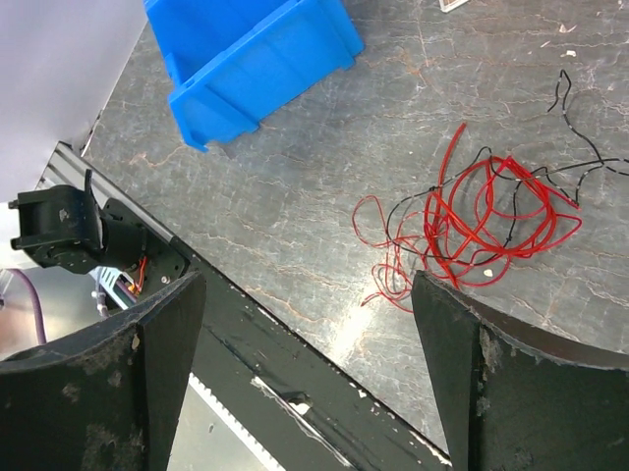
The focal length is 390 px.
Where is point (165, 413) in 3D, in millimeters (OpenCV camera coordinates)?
(-42, 51, 109)

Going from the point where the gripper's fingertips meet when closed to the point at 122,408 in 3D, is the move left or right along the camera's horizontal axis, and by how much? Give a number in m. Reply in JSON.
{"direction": "left", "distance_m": 0.040}

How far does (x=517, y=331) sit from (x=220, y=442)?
0.415 metres

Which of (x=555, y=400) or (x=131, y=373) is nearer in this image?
(x=555, y=400)

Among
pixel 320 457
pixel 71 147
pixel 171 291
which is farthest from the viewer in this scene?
pixel 71 147

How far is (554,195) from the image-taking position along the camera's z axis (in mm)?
315

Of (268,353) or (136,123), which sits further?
(136,123)

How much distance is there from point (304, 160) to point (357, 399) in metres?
0.256

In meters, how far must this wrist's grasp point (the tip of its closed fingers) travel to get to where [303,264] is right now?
0.263

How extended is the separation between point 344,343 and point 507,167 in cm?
22.1

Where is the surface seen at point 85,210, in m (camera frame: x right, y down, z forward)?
(-0.252, -0.029, 0.423)

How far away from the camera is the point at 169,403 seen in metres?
0.112

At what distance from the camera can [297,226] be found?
0.423 m

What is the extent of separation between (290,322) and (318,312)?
3.5 centimetres

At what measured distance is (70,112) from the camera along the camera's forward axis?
674 millimetres

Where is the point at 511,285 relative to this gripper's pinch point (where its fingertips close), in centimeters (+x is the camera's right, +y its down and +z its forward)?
(16.8, 2.3, 16.9)

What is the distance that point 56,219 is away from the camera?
400mm

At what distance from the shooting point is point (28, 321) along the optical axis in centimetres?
62.9

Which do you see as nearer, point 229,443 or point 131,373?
point 131,373

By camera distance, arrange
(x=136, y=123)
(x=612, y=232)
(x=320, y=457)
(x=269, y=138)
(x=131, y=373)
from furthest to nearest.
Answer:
1. (x=136, y=123)
2. (x=269, y=138)
3. (x=320, y=457)
4. (x=612, y=232)
5. (x=131, y=373)

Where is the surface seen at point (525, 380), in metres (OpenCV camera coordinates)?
(0.040, 0.027, 0.072)

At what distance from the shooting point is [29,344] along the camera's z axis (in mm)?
616

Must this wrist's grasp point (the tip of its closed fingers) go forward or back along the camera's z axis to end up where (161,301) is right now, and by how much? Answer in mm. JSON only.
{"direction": "back", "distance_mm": 36}

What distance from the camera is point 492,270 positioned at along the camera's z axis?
32.7cm

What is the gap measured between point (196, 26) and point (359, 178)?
0.281 metres

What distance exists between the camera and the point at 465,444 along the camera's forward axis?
100mm

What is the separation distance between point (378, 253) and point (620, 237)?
7.54 inches
